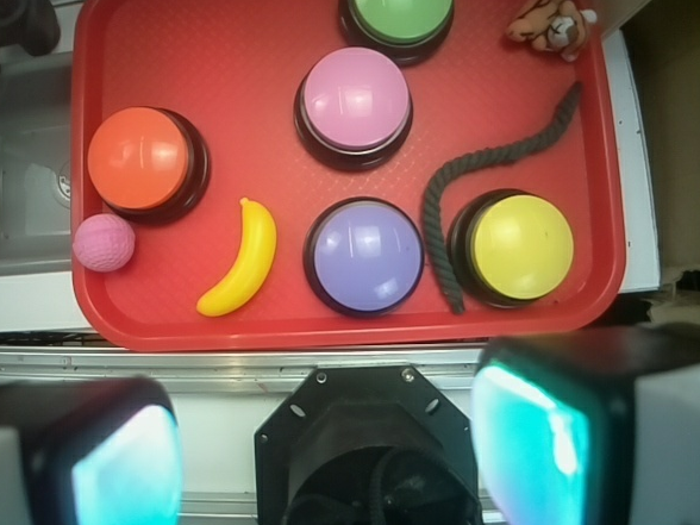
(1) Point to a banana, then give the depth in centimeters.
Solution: (241, 257), 27.8 cm
